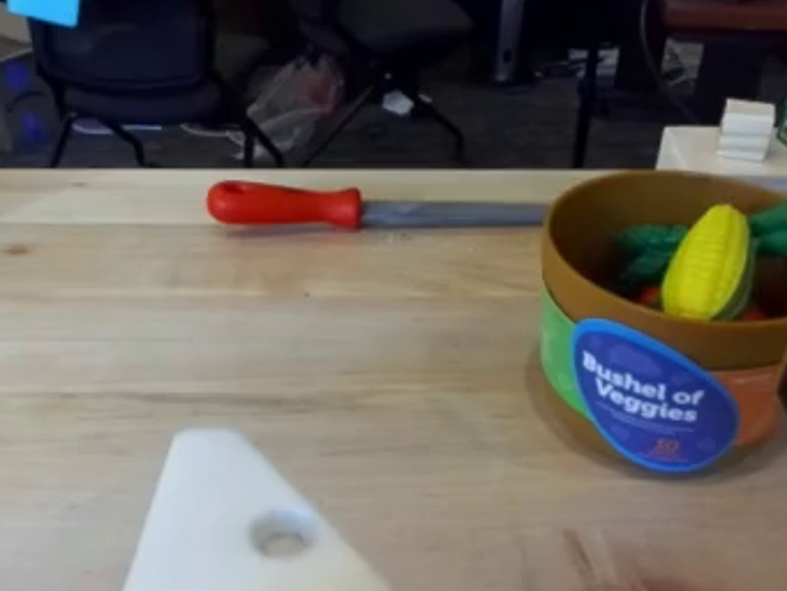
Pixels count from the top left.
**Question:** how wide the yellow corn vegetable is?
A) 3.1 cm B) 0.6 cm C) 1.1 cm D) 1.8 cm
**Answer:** A

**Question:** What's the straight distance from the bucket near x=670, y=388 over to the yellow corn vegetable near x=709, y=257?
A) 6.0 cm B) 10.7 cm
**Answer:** A

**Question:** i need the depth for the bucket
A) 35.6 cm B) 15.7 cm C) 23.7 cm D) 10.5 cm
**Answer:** A

